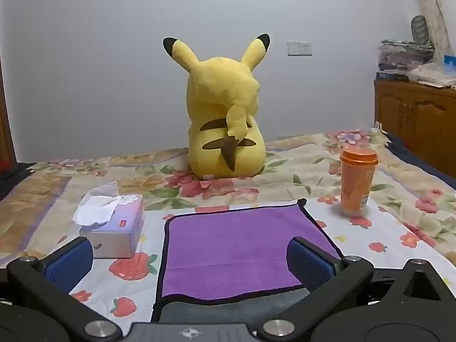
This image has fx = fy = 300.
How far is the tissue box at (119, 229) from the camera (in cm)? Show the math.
Physical span ≈ 7.4 cm
Edges: (112, 216), (134, 253)
Apparent span = √((134 - 112)² + (253 - 216)²) = 43 px
Depth = focal length · physical span / apparent span = 300 · 7.4 / 43 = 51.6 cm
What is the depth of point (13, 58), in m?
1.677
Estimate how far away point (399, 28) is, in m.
1.669
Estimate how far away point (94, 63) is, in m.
1.737
